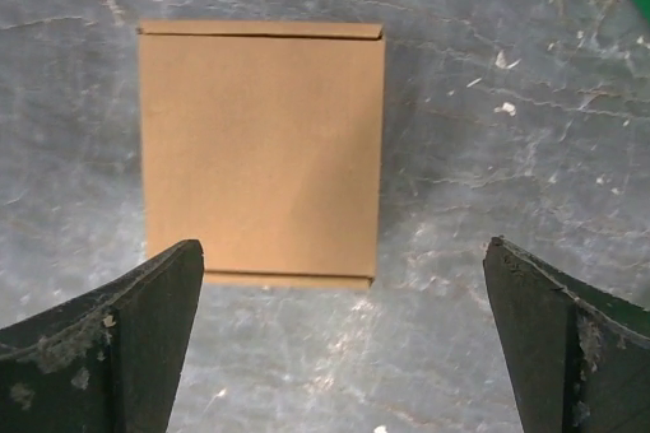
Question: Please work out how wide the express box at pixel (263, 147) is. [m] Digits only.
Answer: 0.102

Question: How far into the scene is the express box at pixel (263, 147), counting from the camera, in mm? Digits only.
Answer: 211

